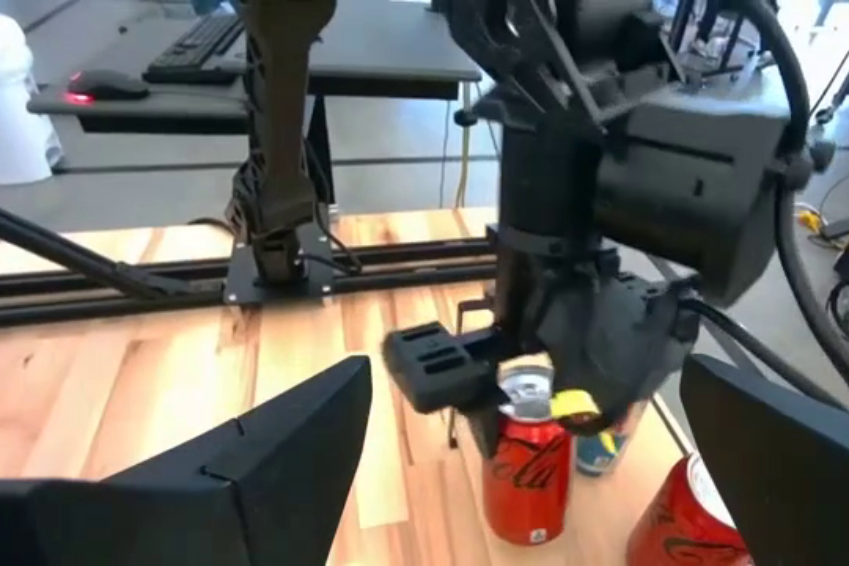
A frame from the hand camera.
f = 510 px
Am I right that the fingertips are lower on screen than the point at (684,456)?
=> No.
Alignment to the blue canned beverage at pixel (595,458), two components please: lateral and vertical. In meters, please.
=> 0.080 m to the right and 0.224 m down.
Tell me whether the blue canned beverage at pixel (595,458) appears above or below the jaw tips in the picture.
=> Below.
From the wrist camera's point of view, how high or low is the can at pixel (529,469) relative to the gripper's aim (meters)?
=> 0.167 m down.
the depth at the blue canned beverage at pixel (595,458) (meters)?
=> 0.418 m.
